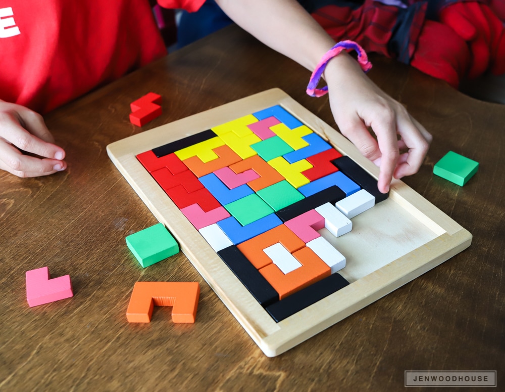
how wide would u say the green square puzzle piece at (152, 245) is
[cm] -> The true width of the green square puzzle piece at (152, 245) is 3.9 cm.
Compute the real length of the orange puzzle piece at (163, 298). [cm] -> The physical length of the orange puzzle piece at (163, 298) comes to roughly 5.4 cm.
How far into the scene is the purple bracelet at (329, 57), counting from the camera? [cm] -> The purple bracelet at (329, 57) lies at roughly 66.2 cm from the camera.
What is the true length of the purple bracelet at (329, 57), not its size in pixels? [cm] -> Judging from the image, the purple bracelet at (329, 57) is about 6.6 cm long.
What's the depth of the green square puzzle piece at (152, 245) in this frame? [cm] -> Measured from the camera, the green square puzzle piece at (152, 245) is 55.9 cm away.
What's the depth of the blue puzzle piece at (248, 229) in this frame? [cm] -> The picture puts the blue puzzle piece at (248, 229) at a depth of 56.8 cm.
